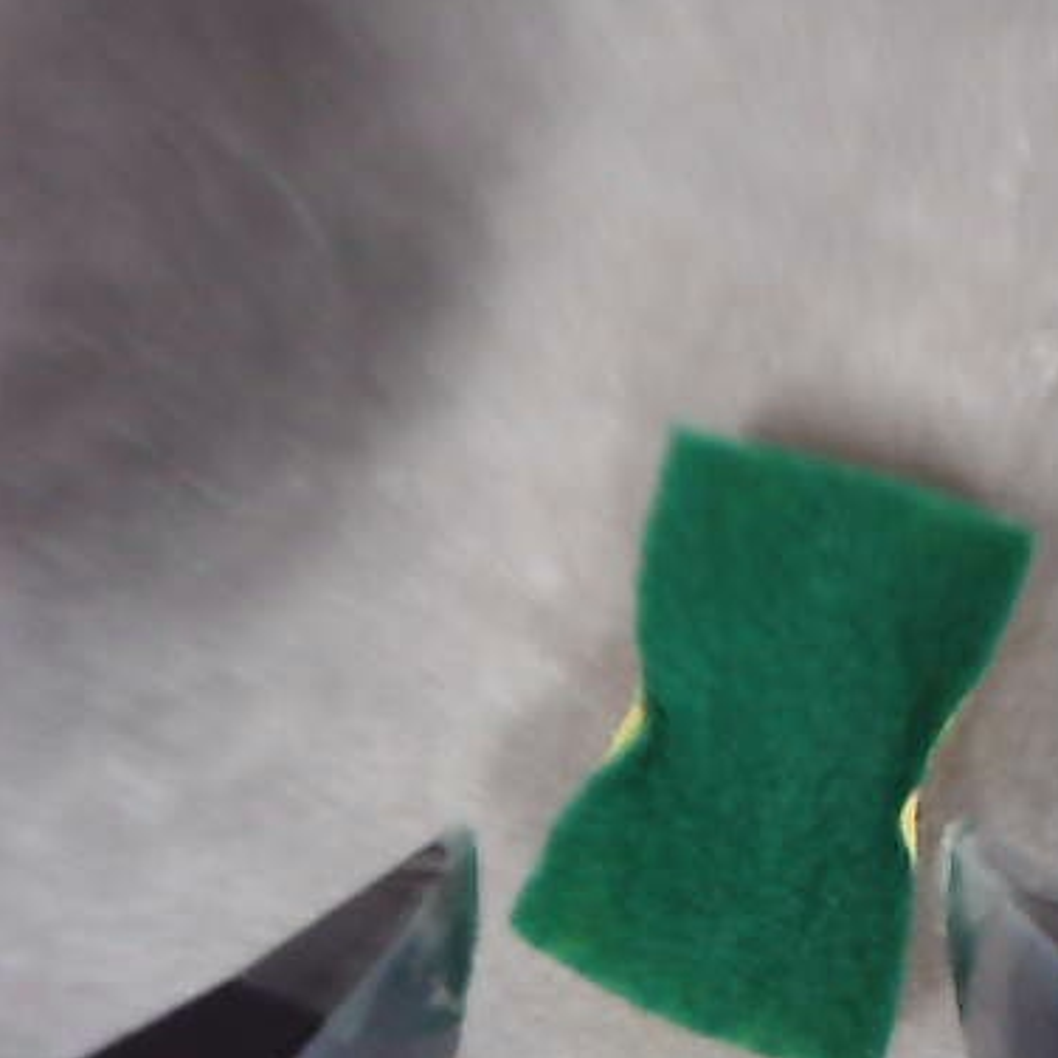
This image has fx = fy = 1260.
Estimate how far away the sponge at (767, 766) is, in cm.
21.7
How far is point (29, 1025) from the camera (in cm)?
26.4
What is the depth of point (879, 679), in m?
0.222
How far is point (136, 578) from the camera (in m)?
0.275
